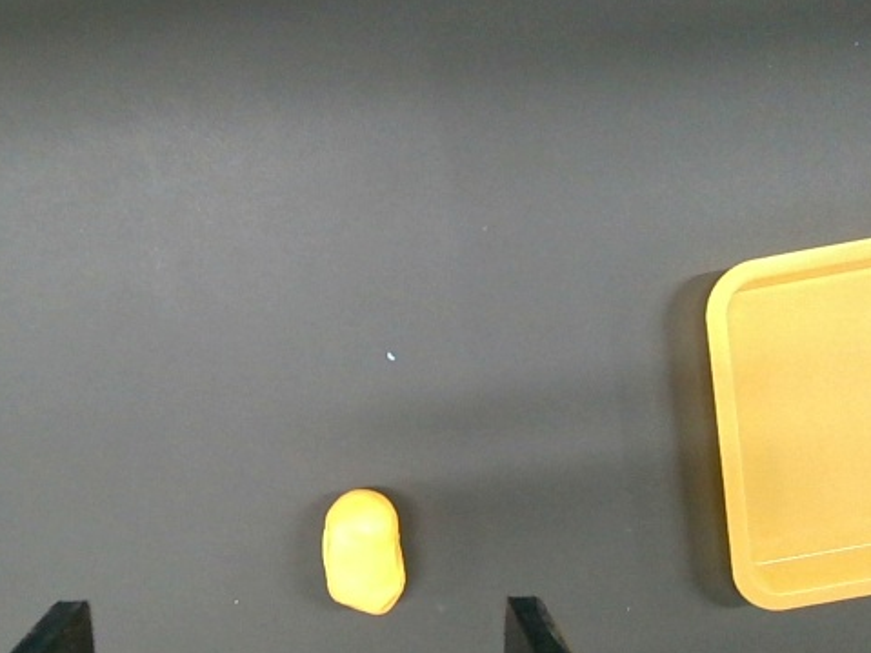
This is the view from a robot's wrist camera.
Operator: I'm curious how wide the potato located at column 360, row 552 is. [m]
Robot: 0.058 m, roughly.
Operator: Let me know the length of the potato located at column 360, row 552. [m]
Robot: Roughly 0.088 m.
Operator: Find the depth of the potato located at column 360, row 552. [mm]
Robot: It's roughly 489 mm from the lens.
